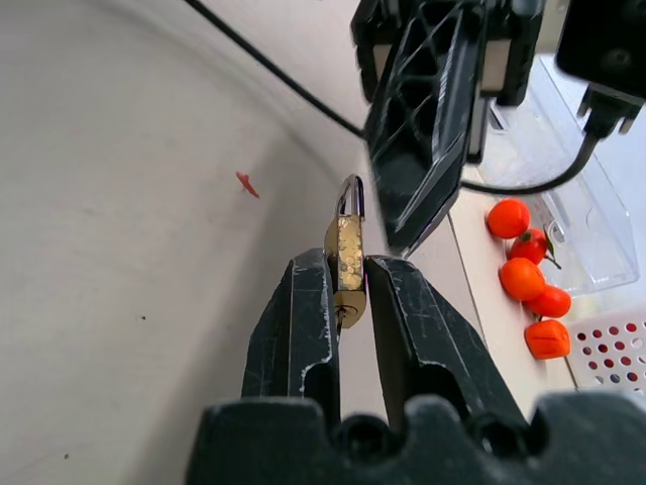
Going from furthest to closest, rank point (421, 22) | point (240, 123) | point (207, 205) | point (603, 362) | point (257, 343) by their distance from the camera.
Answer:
point (603, 362), point (240, 123), point (207, 205), point (421, 22), point (257, 343)

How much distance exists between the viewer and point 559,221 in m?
0.430

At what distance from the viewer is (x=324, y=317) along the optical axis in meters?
0.069

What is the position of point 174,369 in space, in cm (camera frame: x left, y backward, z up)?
(5.0, -13.7, -4.5)

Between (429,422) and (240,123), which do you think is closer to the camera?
(429,422)

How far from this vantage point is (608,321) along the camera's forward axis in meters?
0.399

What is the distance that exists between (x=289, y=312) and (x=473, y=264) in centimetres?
31.1

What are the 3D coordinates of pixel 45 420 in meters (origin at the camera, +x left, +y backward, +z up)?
(0.075, -0.108, -0.050)

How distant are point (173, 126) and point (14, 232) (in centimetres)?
8.1

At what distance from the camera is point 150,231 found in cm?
15.1

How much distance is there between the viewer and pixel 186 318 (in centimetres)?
14.7

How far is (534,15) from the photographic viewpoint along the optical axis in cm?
11.8

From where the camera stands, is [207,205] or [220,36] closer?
[207,205]

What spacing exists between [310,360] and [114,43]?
0.180 metres

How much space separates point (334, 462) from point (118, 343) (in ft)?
0.353

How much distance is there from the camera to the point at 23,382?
0.108 metres

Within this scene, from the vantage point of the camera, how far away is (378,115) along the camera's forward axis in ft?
0.391

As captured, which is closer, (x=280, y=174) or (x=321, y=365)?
(x=321, y=365)

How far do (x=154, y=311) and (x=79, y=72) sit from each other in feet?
0.334

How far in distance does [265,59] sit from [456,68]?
15.6 centimetres

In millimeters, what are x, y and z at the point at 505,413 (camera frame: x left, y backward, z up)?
(-26, -55, -24)

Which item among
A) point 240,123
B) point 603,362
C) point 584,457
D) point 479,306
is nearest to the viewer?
point 584,457

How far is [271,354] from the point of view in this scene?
0.065 meters
